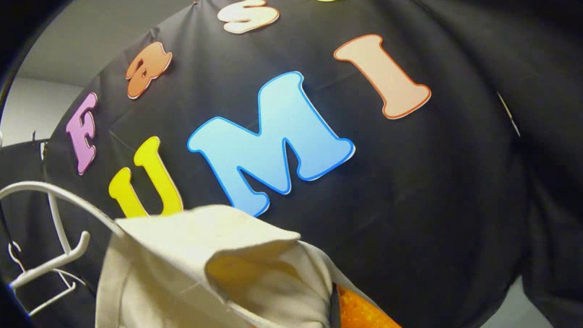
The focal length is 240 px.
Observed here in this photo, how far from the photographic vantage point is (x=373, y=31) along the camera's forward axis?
1.892ft

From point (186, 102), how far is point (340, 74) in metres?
0.443

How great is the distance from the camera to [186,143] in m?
0.593

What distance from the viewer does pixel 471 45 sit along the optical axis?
1.501 ft

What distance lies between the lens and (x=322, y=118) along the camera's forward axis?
1.852ft

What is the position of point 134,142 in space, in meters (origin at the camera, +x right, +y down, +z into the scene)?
(-0.512, -0.094, 0.617)

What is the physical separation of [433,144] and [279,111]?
420mm

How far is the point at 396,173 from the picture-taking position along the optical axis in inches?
21.47

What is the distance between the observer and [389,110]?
1.803ft

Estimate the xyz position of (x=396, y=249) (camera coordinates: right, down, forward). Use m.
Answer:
(0.282, 0.263, 0.540)

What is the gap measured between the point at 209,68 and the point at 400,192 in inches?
26.57

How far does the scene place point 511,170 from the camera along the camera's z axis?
49.9 centimetres

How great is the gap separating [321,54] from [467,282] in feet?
3.223

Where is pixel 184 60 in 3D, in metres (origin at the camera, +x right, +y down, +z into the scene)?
(-0.361, -0.390, 0.626)

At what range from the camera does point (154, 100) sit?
0.623 m

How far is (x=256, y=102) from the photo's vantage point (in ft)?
1.914

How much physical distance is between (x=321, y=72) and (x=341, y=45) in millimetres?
126

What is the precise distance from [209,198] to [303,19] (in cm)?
67.3
